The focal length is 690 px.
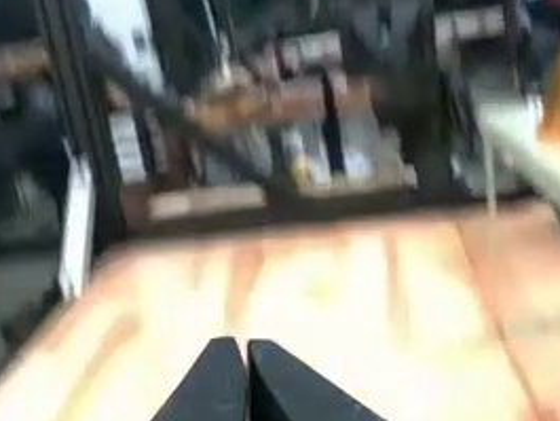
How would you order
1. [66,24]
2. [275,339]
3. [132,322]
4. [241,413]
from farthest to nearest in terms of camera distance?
1. [66,24]
2. [132,322]
3. [275,339]
4. [241,413]

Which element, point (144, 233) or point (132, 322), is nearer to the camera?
point (132, 322)

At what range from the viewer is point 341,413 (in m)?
0.08

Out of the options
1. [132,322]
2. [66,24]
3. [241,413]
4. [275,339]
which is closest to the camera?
[241,413]

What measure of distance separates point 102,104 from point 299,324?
1.149 ft

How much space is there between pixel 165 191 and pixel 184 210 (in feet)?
0.11

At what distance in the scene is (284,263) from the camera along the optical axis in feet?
2.17

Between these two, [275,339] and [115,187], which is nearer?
[275,339]

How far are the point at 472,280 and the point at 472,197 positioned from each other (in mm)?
172

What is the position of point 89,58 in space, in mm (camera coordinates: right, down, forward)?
(-201, -159, 717)

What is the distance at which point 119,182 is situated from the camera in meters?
0.76

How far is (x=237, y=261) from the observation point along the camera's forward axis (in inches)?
26.85

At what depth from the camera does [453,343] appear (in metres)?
0.47

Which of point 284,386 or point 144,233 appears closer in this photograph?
point 284,386

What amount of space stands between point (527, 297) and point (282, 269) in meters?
0.22

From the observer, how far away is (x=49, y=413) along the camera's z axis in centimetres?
46.1

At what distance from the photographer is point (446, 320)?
19.69 inches

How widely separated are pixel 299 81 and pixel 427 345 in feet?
0.87

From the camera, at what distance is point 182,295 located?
0.63 m

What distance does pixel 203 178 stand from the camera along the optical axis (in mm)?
780

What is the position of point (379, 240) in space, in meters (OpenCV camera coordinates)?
(0.092, 0.029, 0.671)

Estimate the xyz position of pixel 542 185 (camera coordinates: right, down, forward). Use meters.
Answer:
(0.115, -0.011, 0.325)

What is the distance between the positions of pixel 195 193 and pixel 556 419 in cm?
50.9
